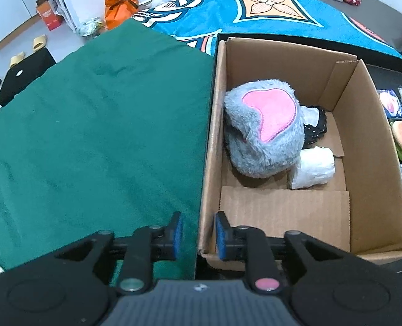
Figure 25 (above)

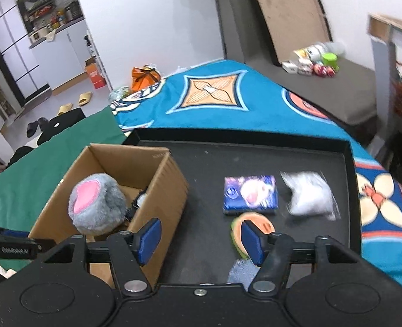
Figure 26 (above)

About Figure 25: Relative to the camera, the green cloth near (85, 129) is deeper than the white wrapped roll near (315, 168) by 10.3 centimeters.
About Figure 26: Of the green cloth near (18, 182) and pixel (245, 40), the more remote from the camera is pixel (245, 40).
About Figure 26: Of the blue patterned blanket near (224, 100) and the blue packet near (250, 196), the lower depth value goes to the blue packet.
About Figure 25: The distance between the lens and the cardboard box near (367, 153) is 17.6 centimeters.
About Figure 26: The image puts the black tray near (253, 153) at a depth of 35.6 centimeters.
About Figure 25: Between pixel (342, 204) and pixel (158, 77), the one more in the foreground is pixel (342, 204).
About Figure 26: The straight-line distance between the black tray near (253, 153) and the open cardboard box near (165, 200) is 17.7 centimeters.
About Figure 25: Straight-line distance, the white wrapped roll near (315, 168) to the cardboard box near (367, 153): 5.7 centimeters.
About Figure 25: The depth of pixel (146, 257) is 7.3 centimeters.
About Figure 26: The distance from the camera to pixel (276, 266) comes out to 6.6 centimeters.
